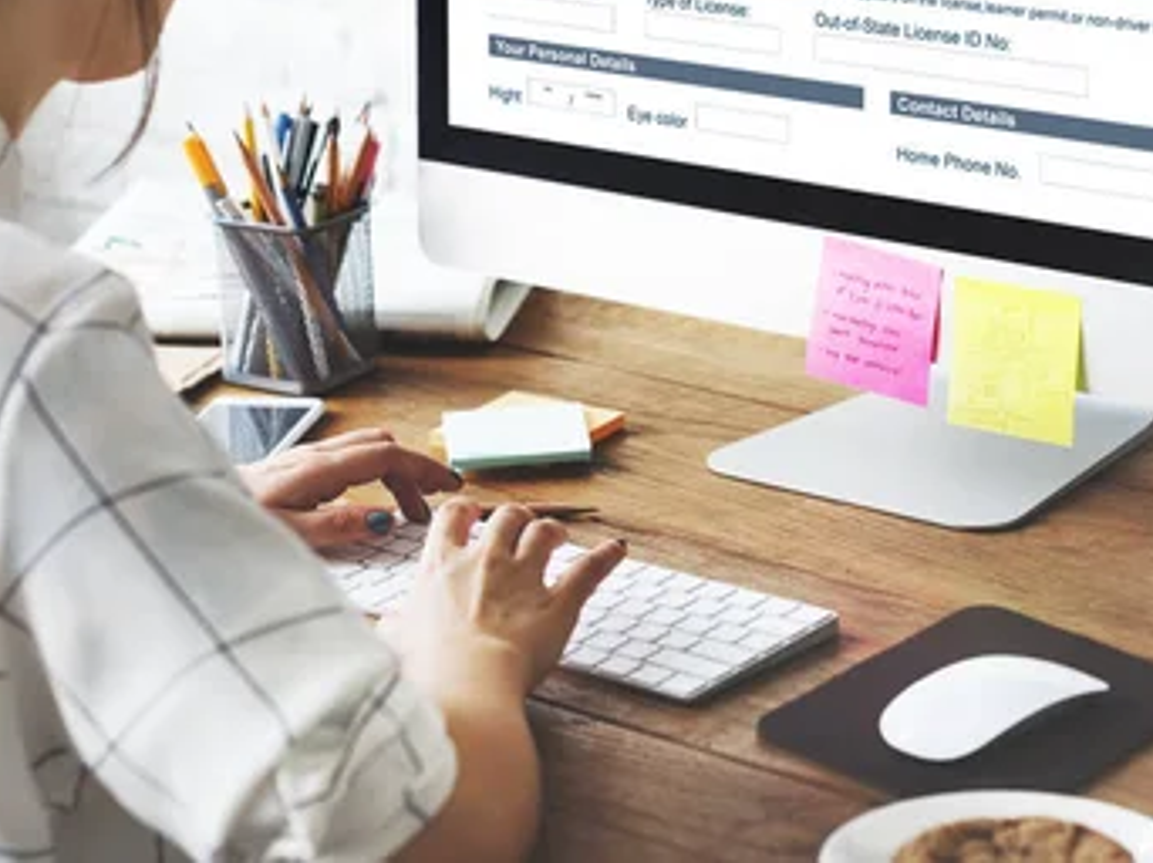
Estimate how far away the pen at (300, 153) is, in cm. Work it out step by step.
Edge pixels: (310, 111), (287, 183)
True span parallel to the image plane ≈ 4.5 cm
Apparent span = sqrt((310 - 287)^2 + (183 - 111)^2) = 76 px
Focal length ≈ 2730 px
Depth = focal length * true span / apparent span = 2730 * 4.5 / 76 = 161.6 cm
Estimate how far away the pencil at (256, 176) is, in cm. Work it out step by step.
Edge pixels: (244, 113), (277, 226)
True span parallel to the image plane ≈ 7.0 cm
Apparent span = sqrt((277 - 244)^2 + (226 - 113)^2) = 118 px
Depth = focal length * true span / apparent span = 2730 * 7.0 / 118 = 161.9 cm
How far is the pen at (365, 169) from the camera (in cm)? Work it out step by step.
Edge pixels: (371, 133), (354, 205)
True span parallel to the image plane ≈ 4.5 cm
Apparent span = sqrt((371 - 354)^2 + (205 - 133)^2) = 74 px
Depth = focal length * true span / apparent span = 2730 * 4.5 / 74 = 166.0 cm
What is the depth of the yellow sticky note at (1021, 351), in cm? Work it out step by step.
Edge pixels: (1015, 283), (1016, 439)
True span parallel to the image plane ≈ 8.1 cm
Apparent span = sqrt((1016 - 1015)^2 + (439 - 283)^2) = 156 px
Depth = focal length * true span / apparent span = 2730 * 8.1 / 156 = 141.8 cm
